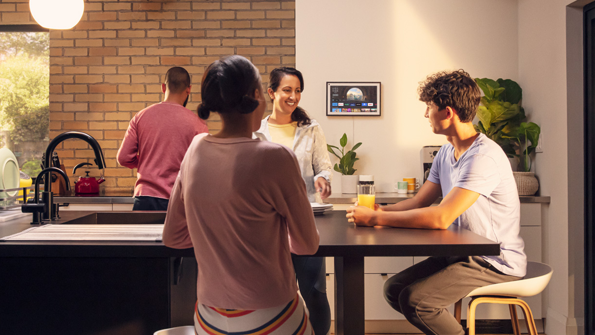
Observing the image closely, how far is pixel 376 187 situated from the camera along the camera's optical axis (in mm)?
3777

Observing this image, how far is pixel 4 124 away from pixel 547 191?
4.11m

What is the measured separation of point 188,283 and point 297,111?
1191 mm

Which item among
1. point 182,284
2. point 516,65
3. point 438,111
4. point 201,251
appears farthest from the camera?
point 516,65

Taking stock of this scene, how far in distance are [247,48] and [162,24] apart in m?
0.70

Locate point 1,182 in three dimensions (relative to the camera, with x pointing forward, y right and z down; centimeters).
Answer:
(195, -117, 6)

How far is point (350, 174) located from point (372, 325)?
1.07m

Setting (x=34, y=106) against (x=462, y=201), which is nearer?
(x=462, y=201)

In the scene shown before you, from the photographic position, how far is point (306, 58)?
373 cm

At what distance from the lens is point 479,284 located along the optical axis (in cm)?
182

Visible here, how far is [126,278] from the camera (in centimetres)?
142

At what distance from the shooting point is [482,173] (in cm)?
180

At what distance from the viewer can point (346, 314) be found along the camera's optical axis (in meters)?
1.49

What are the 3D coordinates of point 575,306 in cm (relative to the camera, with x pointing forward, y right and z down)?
(294, 164, 82)

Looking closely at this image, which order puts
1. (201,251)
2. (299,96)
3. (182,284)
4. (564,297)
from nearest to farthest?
1. (201,251)
2. (182,284)
3. (299,96)
4. (564,297)

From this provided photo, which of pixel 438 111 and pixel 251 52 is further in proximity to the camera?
pixel 251 52

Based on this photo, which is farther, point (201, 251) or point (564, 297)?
point (564, 297)

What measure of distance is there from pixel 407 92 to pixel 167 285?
2744 millimetres

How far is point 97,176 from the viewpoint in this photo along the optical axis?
3973mm

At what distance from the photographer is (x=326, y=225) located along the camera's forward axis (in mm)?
1774

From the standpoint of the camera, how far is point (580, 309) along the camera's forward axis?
9.64 feet

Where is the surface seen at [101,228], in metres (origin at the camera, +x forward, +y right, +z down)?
(1.61, -0.64, 0.20)

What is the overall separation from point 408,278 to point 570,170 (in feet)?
5.07
